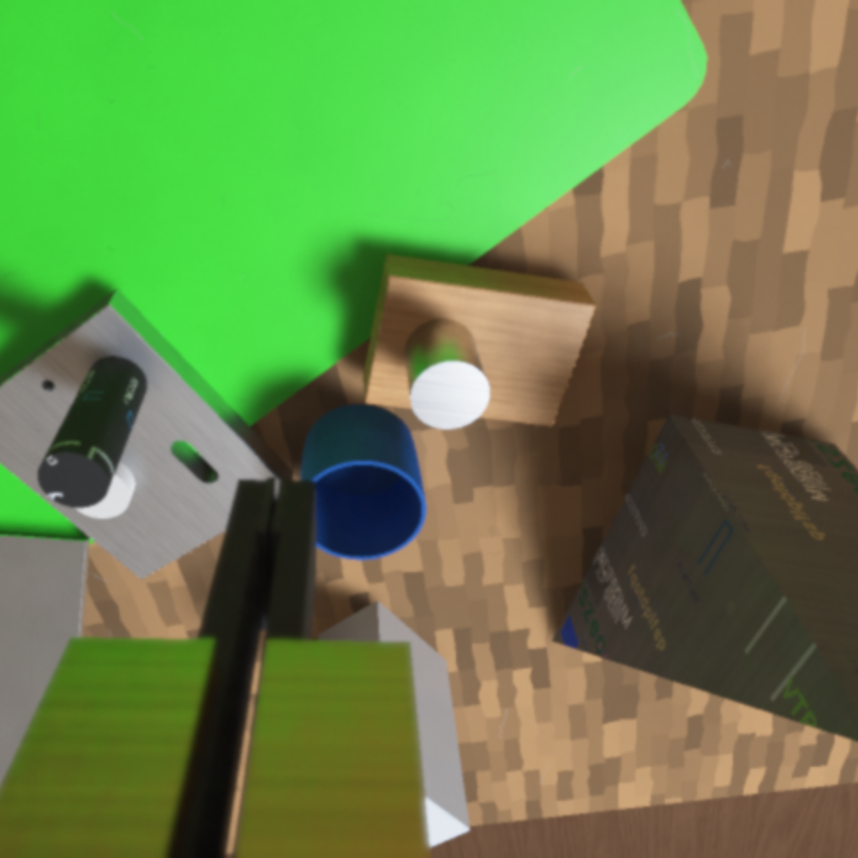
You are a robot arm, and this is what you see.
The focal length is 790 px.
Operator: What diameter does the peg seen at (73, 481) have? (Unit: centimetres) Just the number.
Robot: 2.1
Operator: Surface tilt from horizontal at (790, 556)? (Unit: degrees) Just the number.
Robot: 90
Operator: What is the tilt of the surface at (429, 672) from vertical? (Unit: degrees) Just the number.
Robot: 0
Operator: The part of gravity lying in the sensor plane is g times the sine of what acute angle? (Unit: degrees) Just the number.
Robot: 35
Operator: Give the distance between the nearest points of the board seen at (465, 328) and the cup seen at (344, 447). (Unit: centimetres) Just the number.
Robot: 1.1
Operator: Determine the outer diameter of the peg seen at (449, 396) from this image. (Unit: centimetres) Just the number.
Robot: 2.4
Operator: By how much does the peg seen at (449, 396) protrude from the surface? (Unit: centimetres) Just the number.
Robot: 2.9
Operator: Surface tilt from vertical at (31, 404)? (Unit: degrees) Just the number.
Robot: 90
